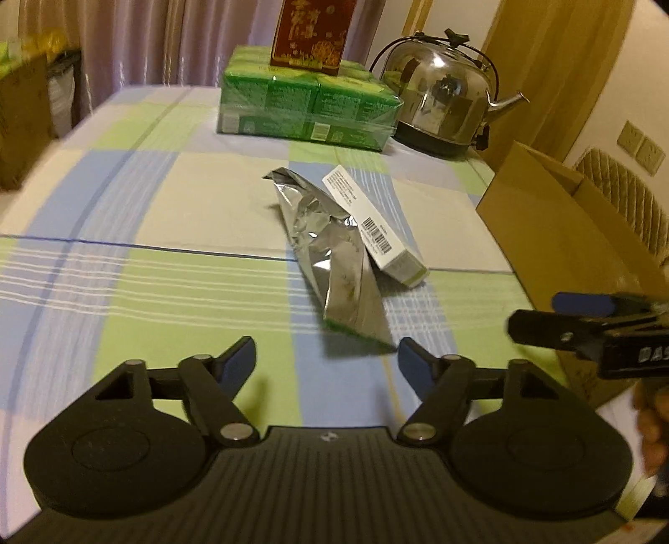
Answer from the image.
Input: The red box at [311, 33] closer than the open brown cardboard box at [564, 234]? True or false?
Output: False.
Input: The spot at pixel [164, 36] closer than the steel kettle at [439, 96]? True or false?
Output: False.
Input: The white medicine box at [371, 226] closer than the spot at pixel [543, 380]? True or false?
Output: False.
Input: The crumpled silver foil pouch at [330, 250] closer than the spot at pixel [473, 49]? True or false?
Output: True.
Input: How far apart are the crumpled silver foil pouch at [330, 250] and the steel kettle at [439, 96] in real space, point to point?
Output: Around 438 mm.
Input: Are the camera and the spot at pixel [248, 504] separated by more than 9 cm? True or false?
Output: False.
